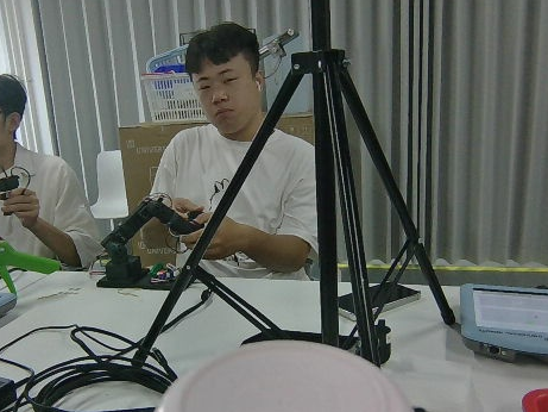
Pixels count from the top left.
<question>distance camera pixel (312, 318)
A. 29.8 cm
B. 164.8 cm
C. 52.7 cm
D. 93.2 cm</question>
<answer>D.</answer>
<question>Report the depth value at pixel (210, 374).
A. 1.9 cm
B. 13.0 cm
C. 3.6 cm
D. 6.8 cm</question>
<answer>B.</answer>
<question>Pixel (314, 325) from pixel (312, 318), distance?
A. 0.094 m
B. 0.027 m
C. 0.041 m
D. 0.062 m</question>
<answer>B.</answer>
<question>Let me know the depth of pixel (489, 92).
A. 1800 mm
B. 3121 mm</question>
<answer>B.</answer>
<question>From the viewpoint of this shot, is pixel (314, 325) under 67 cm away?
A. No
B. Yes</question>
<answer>A.</answer>
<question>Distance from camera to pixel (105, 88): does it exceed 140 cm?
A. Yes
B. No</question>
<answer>A.</answer>
